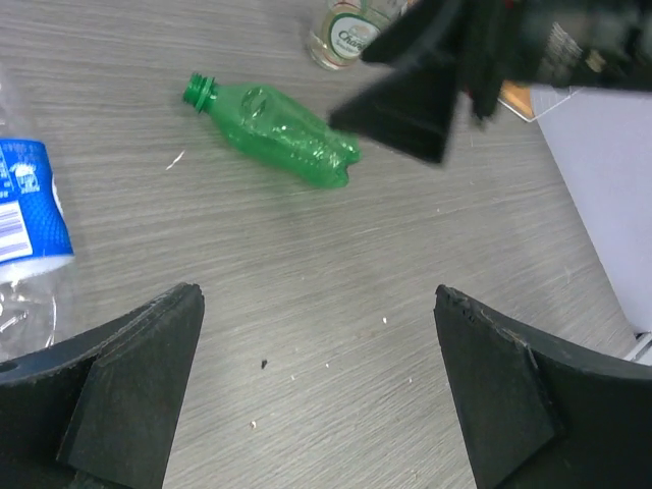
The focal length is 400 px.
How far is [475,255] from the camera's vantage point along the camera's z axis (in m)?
0.502

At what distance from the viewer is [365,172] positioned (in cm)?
44.4

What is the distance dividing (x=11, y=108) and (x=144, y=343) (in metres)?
0.274

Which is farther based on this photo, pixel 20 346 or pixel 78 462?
pixel 20 346

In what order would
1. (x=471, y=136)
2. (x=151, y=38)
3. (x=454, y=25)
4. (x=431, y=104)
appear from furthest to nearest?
(x=471, y=136) → (x=151, y=38) → (x=431, y=104) → (x=454, y=25)

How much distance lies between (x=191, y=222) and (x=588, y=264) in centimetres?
64.3

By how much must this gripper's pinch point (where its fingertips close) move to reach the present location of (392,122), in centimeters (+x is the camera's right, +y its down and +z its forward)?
(4.3, -9.3, 9.1)

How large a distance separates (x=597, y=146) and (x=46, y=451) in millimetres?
853

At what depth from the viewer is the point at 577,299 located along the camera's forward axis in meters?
0.605

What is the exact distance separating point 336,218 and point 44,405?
0.345 m

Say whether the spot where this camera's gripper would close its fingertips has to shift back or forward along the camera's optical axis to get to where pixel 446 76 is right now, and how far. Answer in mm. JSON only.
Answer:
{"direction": "forward", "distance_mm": 61}

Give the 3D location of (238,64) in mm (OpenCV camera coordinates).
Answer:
(-88, -182, 397)

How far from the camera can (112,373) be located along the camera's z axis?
8.6cm

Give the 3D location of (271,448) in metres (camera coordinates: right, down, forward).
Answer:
(-0.041, 0.151, 0.296)

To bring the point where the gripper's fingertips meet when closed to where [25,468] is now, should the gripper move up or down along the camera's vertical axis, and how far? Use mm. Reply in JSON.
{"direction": "down", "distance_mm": 18}

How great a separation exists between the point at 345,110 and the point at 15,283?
0.230 meters

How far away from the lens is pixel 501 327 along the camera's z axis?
10.1cm

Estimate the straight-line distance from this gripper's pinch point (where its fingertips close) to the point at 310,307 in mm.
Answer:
206

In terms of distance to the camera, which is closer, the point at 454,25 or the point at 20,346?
the point at 454,25

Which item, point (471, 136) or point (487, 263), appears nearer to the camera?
point (487, 263)

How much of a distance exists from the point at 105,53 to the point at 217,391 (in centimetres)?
28.6

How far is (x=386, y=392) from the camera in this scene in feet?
1.201

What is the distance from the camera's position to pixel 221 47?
39.2 cm

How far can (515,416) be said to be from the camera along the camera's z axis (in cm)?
8.9

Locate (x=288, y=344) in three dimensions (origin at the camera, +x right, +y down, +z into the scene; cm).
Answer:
(-3.1, 8.1, 33.0)

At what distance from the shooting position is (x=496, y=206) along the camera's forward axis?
0.566 m

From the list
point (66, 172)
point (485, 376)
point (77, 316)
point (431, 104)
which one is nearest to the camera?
point (485, 376)
